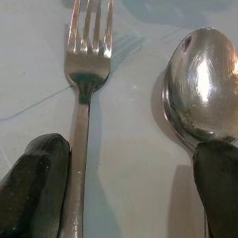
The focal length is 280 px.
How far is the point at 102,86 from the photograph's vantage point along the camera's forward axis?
0.437 feet

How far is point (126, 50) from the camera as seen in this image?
15.5cm

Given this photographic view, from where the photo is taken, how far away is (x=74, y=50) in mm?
142

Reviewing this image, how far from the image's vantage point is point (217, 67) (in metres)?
0.12

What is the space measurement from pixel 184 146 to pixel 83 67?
0.06 metres

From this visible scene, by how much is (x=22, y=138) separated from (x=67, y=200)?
1.26 inches

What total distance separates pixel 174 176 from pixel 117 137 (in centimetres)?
2.7

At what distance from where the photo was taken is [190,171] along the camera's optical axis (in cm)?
10.8

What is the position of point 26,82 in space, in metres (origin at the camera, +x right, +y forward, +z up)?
(-0.043, 0.127, 0.017)

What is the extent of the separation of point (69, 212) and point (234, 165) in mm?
52

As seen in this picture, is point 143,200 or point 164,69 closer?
point 143,200

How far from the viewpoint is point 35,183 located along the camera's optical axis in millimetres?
67

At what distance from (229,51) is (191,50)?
0.054ft

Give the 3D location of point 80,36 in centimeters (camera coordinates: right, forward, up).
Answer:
(-2.1, 15.1, 4.5)

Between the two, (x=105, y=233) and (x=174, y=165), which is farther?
(x=174, y=165)

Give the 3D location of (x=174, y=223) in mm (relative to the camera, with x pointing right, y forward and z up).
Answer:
(19, 94, -36)

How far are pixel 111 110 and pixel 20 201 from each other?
0.07 m

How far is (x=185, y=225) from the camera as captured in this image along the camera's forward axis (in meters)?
0.09

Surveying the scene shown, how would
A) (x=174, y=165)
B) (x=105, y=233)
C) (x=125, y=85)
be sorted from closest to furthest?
(x=105, y=233) < (x=174, y=165) < (x=125, y=85)

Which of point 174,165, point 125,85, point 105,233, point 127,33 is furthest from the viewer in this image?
point 127,33

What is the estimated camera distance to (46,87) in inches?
4.97

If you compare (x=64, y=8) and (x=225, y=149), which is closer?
(x=225, y=149)

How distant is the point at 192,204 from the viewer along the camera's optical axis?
0.10 meters
